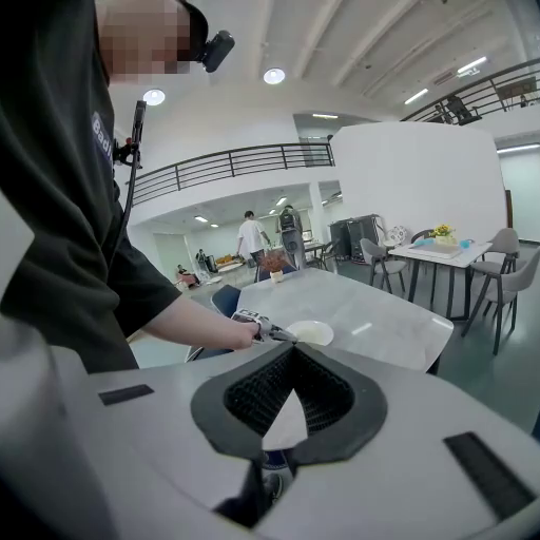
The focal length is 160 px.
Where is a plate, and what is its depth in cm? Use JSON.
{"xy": [316, 332], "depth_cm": 45.5}
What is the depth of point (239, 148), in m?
3.69
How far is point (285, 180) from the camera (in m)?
4.16
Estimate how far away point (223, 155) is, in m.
3.62
